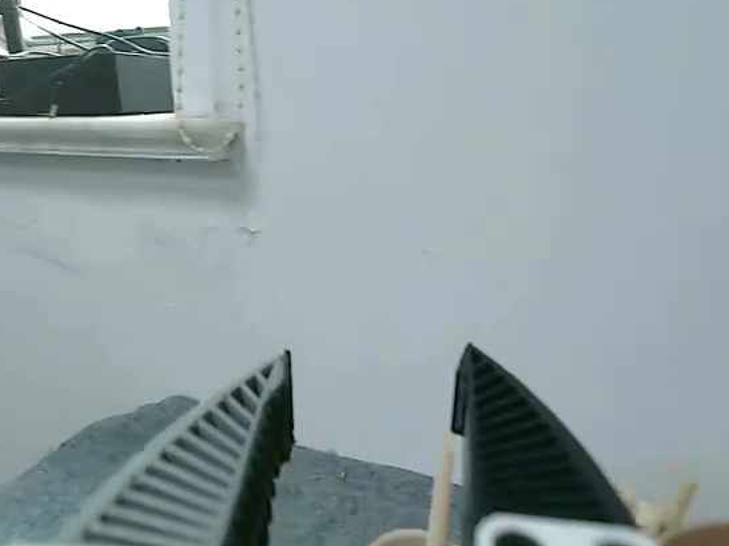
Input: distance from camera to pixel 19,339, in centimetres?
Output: 61.8
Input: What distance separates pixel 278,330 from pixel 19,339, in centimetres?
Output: 31.2
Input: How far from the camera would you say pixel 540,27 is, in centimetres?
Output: 35.7
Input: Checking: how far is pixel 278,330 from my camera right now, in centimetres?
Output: 49.1
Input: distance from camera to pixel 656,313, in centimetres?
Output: 37.9
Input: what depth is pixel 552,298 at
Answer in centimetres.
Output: 40.0
